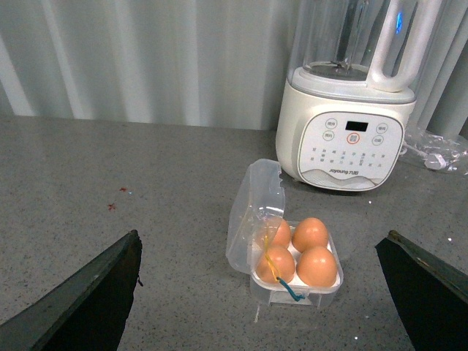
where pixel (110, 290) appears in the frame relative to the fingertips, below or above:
below
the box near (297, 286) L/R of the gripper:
right
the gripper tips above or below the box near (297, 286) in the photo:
above
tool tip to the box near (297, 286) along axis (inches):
5.0
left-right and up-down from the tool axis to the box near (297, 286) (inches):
right 2.2 / down 6.9
